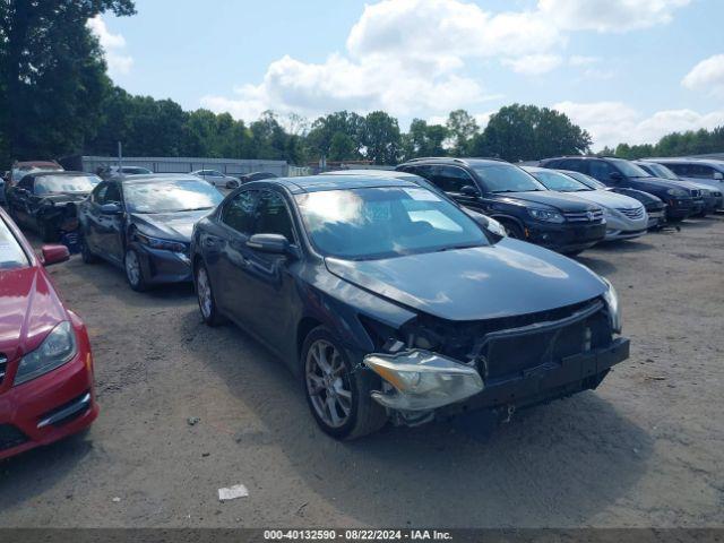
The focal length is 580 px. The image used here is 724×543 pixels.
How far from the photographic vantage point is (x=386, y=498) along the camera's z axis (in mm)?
3201

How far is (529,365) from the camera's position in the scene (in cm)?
337

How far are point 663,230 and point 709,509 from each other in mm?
12528

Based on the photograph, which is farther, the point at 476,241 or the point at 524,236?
the point at 524,236

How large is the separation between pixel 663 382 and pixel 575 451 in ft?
4.86

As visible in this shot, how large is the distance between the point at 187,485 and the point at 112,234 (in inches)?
243

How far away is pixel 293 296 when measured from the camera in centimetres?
413

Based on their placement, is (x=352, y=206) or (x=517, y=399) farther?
(x=352, y=206)

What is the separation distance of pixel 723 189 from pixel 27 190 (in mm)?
18961

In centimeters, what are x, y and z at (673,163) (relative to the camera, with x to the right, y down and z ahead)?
(1023, -355, 1917)

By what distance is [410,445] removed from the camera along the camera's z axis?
374 cm

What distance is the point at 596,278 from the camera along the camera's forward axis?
3.97m

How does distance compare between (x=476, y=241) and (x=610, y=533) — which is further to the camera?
(x=476, y=241)

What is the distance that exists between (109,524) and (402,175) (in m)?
6.16

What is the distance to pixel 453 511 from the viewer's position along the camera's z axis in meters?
3.07

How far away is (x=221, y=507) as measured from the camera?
10.4 ft

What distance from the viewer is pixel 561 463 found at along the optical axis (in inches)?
137

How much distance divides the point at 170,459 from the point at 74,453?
25.6 inches

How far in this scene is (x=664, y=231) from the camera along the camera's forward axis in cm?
1390

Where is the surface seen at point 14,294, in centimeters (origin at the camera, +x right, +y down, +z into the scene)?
(-228, 15, 382)

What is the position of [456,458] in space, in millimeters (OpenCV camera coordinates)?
(579, 1148, 3582)

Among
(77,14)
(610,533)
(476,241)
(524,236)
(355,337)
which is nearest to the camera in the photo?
(610,533)

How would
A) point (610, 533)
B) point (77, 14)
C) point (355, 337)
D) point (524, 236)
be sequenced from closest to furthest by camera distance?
point (610, 533) → point (355, 337) → point (524, 236) → point (77, 14)
